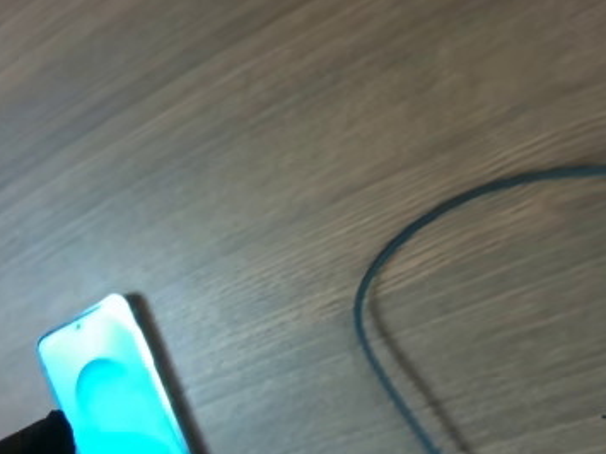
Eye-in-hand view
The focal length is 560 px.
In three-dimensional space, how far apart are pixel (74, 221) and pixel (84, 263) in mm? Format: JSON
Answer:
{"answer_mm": 26}
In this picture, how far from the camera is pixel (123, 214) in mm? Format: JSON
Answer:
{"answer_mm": 321}
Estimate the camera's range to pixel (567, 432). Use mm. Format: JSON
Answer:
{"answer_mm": 237}
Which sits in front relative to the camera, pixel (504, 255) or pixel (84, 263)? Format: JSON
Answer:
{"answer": "pixel (504, 255)"}
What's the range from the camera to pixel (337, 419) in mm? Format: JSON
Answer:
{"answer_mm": 273}
